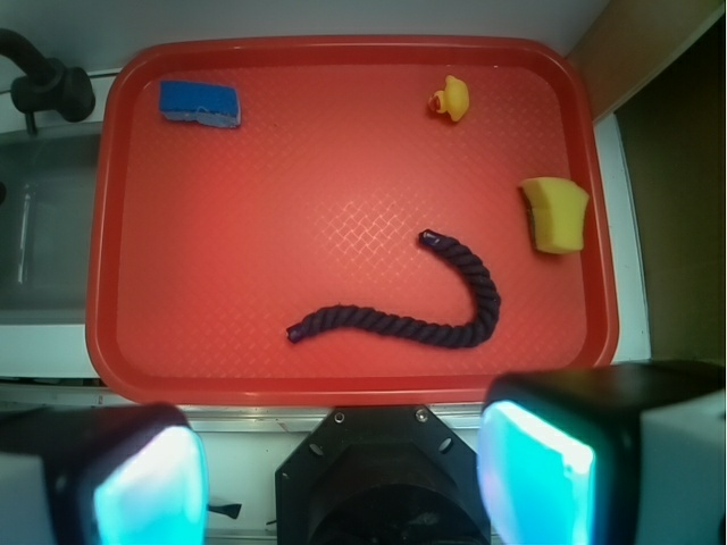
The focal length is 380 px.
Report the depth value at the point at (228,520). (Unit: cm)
27.7cm.
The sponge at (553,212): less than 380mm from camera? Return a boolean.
True
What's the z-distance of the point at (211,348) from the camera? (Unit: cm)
29.0cm.
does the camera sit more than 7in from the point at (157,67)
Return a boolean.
True
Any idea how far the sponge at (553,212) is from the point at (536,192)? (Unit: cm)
2.1cm.
